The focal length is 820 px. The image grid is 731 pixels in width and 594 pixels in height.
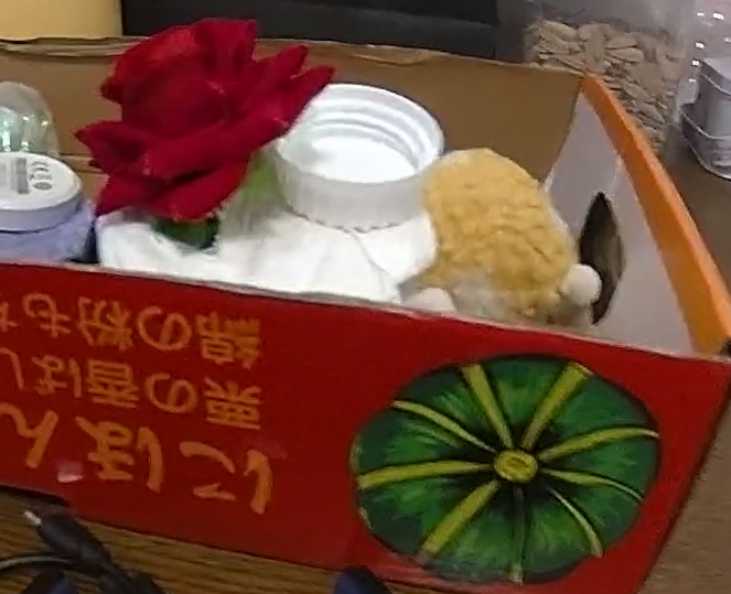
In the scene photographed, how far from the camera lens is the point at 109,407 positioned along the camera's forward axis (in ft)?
0.52

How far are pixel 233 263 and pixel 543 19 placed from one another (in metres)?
0.37

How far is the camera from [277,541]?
0.17 m

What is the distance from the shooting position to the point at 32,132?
31.3 centimetres

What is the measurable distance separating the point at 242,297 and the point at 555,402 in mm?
58

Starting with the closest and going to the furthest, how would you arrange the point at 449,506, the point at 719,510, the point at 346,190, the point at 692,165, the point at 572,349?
the point at 572,349 → the point at 449,506 → the point at 346,190 → the point at 719,510 → the point at 692,165

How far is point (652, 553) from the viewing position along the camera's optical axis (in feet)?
0.52

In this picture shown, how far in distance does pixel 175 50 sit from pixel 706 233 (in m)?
0.31

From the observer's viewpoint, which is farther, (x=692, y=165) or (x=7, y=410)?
(x=692, y=165)

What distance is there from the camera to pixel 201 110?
17.0 centimetres

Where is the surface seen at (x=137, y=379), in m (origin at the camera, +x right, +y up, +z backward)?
(-0.044, -0.016, -0.154)

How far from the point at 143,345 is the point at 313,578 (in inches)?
2.56

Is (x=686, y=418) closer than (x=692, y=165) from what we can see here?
Yes

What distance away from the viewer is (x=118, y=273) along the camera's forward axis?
142 mm

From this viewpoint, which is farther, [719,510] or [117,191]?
[719,510]

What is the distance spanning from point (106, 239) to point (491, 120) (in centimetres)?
21.4

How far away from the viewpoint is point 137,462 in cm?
16.6

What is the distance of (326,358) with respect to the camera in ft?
0.48

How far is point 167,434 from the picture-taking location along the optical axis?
0.527ft

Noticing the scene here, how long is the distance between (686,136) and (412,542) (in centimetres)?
43.7

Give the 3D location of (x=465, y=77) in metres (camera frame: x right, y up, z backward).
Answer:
(0.045, 0.093, -0.341)

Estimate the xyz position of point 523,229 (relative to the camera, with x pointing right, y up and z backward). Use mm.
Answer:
(46, 20, -237)

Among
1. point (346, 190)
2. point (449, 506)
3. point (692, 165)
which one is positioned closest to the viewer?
point (449, 506)
